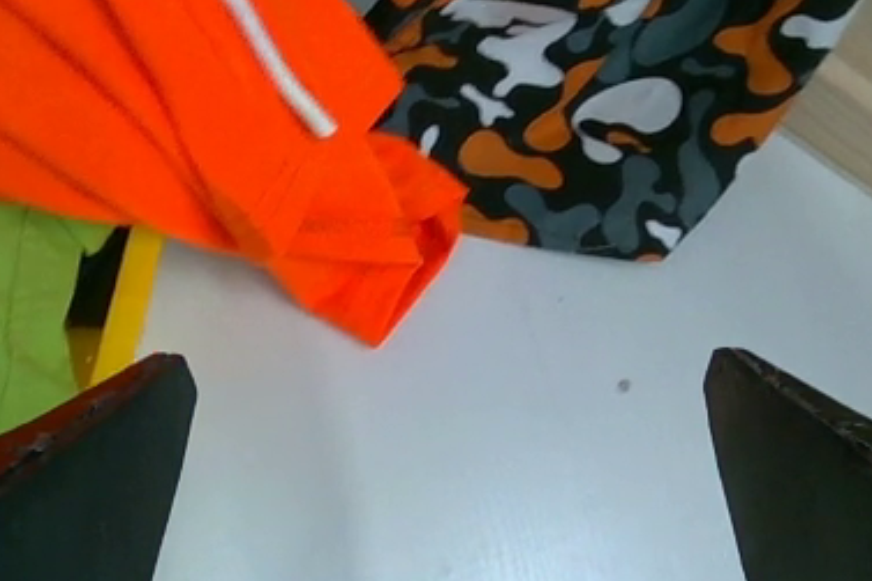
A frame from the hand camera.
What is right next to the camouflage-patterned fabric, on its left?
The bright orange fabric is next to it on the left.
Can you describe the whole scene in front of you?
I see a pale, smooth surface with several pieces of fabric near its top and left edges: a bright orange one with a white stripe, one with a camouflage pattern in black, grey, white and orange, and a lime green one. A yellow edge shows beside the green fabric, and something that looks like light wood is in the upper right corner. My two dark gripper fingers are visible at the lower left and lower right, with nothing between them.
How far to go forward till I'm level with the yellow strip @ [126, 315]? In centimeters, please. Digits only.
12.2
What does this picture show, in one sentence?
It shows colourful fabric items lying on a whitish surface, seen from above between two dark gripper fingers.
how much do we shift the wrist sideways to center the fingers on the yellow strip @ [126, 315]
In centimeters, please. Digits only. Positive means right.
-11.2
